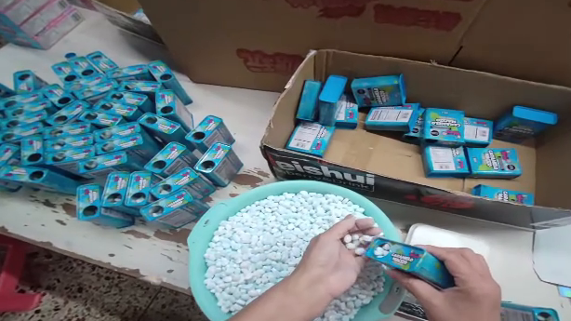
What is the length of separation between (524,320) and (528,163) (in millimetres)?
389

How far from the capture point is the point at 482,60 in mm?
498

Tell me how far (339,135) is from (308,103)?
0.373ft

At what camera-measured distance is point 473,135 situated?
57.3 centimetres

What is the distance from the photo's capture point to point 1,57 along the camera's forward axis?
31.89 inches

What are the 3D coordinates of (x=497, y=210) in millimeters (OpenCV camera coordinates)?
(390, 121, 485)

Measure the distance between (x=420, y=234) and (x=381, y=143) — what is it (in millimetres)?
265

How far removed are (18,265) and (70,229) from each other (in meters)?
0.766

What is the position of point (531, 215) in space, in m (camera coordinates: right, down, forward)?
(0.473, 0.137, 0.500)

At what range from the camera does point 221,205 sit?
470 mm

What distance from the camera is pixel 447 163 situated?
0.546 m

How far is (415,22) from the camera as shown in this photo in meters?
0.462

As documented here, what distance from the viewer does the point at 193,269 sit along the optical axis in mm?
421

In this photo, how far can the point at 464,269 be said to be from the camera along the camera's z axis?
0.242 metres

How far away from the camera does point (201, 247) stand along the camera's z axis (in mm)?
437

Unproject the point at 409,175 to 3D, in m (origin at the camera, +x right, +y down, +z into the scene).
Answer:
(0.256, 0.039, 0.576)

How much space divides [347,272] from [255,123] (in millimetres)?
521

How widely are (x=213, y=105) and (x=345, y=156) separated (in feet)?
1.191

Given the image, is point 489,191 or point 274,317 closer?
point 274,317

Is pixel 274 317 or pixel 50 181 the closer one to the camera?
pixel 274 317
